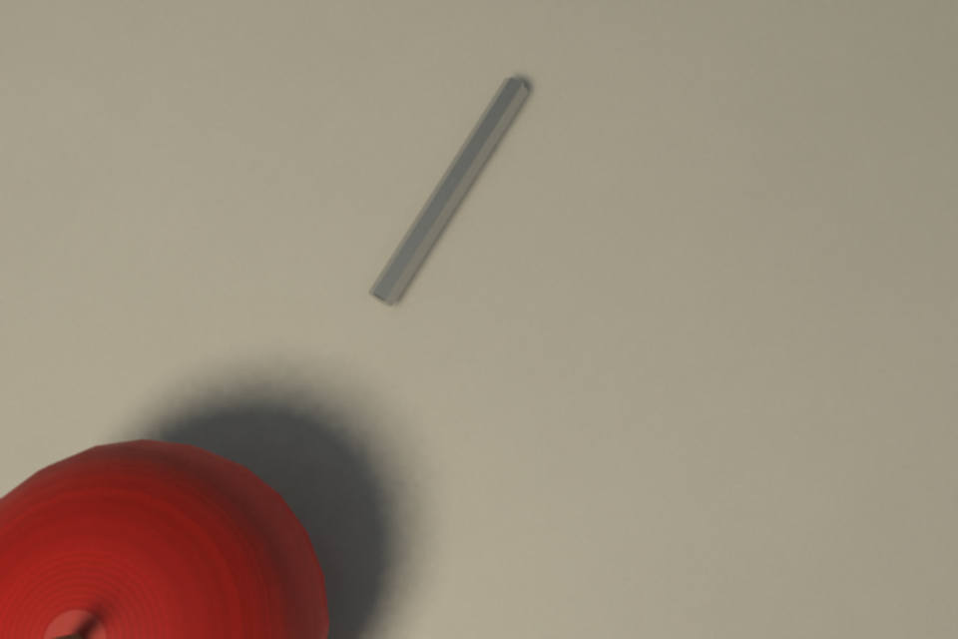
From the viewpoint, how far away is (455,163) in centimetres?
22.0

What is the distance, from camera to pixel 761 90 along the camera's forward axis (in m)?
0.23

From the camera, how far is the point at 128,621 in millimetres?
153

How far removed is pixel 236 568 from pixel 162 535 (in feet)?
0.04

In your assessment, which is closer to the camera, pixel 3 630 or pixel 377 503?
pixel 3 630

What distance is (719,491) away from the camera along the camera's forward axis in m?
0.21

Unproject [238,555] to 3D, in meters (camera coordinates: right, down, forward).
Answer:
(-0.036, 0.036, 0.163)

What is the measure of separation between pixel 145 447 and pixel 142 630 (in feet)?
0.11

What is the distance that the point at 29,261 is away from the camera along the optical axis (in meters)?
0.22

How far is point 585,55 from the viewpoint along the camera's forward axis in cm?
23.0

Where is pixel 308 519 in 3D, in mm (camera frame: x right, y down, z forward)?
(-33, 39, 211)

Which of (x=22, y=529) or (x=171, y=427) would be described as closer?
(x=22, y=529)

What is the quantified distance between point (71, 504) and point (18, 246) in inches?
3.27

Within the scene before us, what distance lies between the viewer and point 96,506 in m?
0.16

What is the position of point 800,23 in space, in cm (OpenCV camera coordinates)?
(6.9, -6.3, 23.0)

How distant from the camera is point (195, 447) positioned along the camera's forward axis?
0.18m

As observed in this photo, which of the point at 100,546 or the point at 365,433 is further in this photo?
the point at 365,433

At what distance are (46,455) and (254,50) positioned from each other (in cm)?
9.4

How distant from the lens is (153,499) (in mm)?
163

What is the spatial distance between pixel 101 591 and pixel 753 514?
12.1 cm
